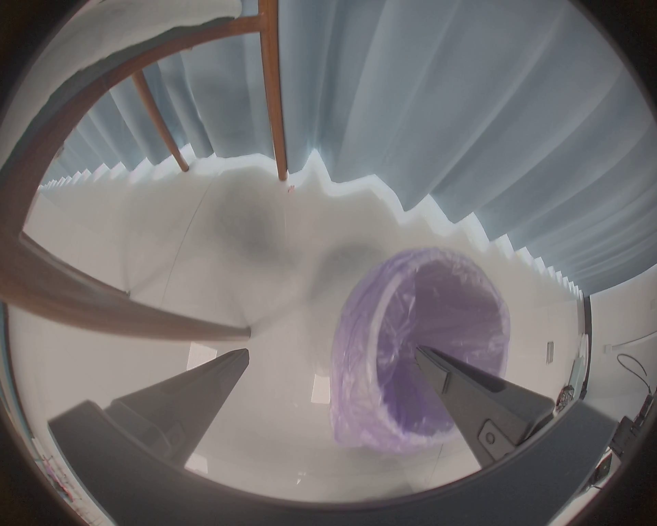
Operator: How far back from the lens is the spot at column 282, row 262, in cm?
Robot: Around 41.6cm.
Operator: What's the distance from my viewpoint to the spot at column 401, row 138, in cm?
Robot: I'd estimate 36.4cm.
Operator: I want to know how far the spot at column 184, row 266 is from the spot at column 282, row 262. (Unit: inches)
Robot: That's roughly 10.2in.
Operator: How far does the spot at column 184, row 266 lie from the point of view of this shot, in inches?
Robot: The spot at column 184, row 266 sits about 14.6in away.
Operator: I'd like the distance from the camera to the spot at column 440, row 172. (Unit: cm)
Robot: Approximately 32.5cm.
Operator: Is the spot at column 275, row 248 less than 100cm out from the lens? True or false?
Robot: true
